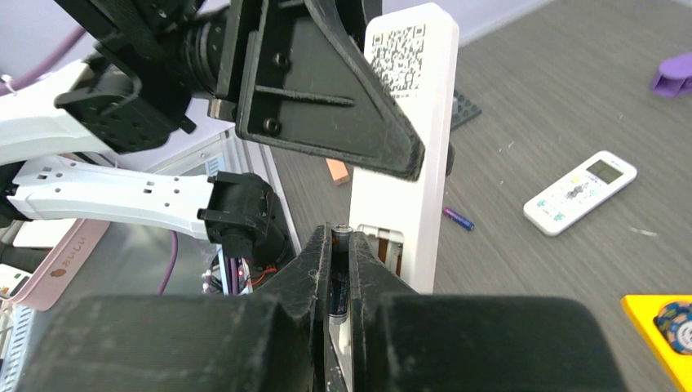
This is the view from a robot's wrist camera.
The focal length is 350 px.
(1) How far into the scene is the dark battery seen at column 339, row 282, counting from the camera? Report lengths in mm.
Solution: 123mm
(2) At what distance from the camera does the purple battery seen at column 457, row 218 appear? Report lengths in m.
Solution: 0.457m
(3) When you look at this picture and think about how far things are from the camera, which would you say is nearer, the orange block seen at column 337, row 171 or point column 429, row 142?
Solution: Point column 429, row 142
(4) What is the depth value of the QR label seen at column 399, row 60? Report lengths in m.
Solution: 0.140m
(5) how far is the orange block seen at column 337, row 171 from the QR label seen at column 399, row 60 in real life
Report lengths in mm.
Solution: 409mm
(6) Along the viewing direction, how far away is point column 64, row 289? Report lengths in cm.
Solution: 59.0cm
